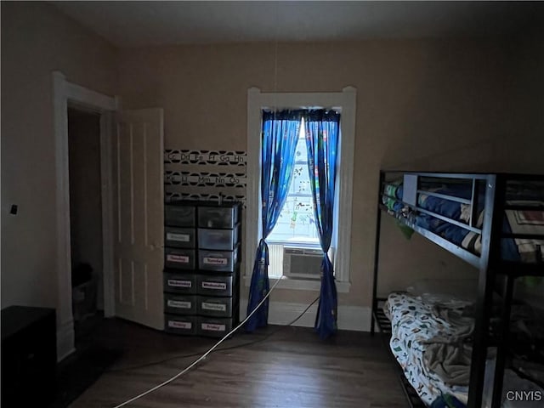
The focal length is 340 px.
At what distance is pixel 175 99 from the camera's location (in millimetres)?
3180

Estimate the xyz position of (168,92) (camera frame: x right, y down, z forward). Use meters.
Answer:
(-0.97, -1.05, 3.18)

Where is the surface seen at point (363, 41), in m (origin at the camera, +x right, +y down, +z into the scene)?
(0.79, -1.42, 2.94)

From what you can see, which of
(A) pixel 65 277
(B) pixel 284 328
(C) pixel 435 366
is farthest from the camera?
(B) pixel 284 328

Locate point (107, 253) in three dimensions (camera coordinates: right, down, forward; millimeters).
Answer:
(-1604, 485, 3301)

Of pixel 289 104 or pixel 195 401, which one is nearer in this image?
pixel 195 401

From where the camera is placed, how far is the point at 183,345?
2.85m

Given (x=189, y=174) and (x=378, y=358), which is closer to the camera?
(x=378, y=358)

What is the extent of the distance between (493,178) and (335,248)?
2123mm

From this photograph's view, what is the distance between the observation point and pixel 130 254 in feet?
10.4

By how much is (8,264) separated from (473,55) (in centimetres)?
380

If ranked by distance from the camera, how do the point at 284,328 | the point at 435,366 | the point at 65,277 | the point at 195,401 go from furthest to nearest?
the point at 284,328, the point at 65,277, the point at 195,401, the point at 435,366

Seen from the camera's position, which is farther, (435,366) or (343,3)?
(343,3)

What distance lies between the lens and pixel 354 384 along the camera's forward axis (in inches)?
92.6

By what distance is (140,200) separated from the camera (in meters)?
3.03

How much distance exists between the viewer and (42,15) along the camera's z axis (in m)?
2.31

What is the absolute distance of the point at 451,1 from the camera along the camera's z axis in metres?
2.25

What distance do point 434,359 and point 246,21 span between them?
8.44 ft

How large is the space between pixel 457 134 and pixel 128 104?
301 centimetres

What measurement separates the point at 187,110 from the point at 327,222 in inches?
65.5

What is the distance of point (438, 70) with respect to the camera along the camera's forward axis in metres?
2.89

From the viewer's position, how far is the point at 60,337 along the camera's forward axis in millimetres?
2576

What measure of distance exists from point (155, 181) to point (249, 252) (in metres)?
1.07
